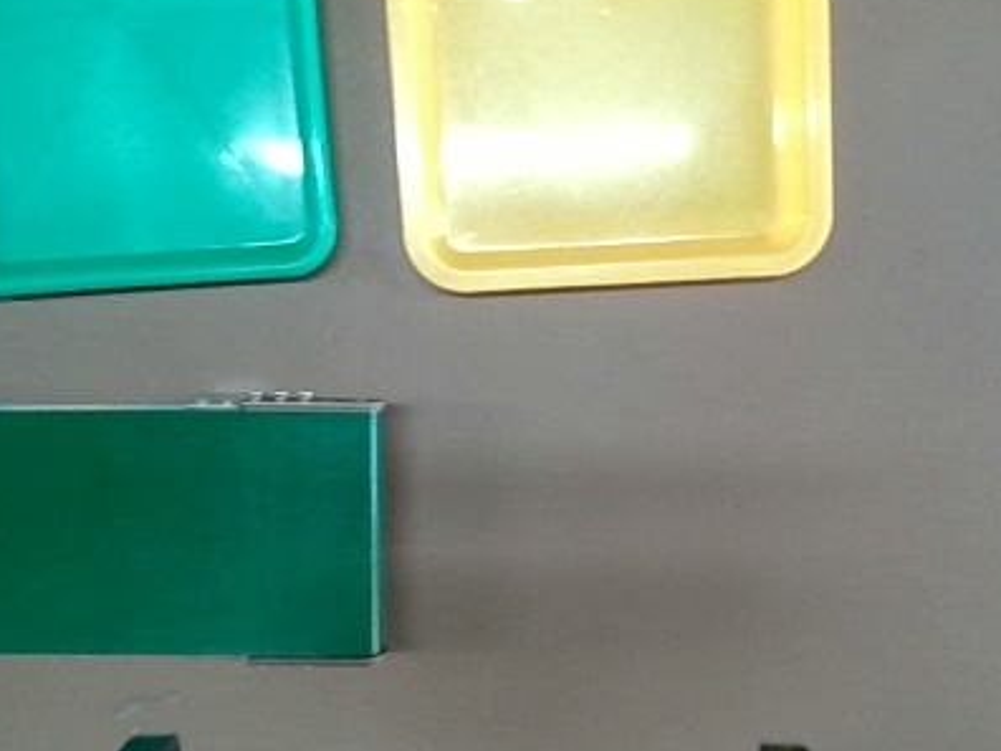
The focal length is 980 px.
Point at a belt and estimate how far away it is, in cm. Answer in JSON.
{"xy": [36, 534], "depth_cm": 57.1}
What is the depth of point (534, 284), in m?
0.61
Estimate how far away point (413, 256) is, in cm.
60.2
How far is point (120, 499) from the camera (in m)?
0.57
